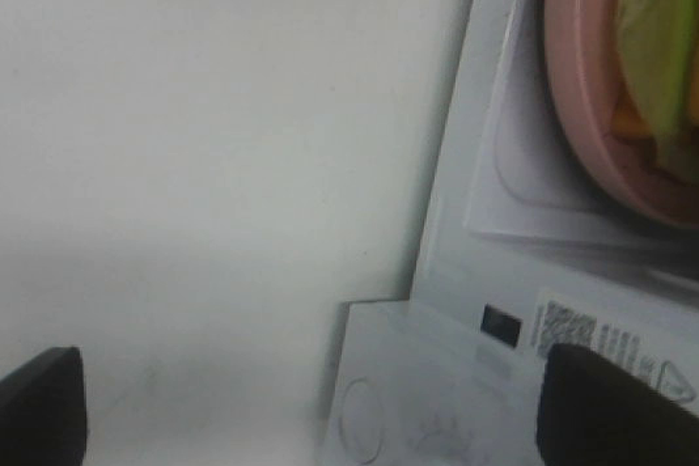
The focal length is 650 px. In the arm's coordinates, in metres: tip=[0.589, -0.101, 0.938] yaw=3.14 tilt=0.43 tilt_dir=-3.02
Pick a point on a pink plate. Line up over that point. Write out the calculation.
Pink plate: at (682, 204)
Going straight down, the gripper lands at: (123, 175)
Gap right in the picture ≈ 0.246 m
Gap up in the picture ≈ -0.019 m
Picture right, in the arm's axes = (cos(yaw), sin(yaw)) = (cos(3.14), sin(3.14)) = (-1.000, 0.002)
Picture up, in the arm's axes = (-sin(yaw), cos(yaw)) = (-0.002, -1.000)
Move = gap right * picture right + gap up * picture up = 0.246 * (-1.000, 0.002) + (-0.019) * (-0.002, -1.000) = (-0.246, 0.019) m
New position = tip + move = (0.589, -0.101) + (-0.246, 0.019) = (0.343, -0.082) m
Length of the move = sqrt((-0.246)^2 + 0.019^2) = 0.247 m
Lined up already (within 0.02 m)? 0.247 >= 0.02, so no
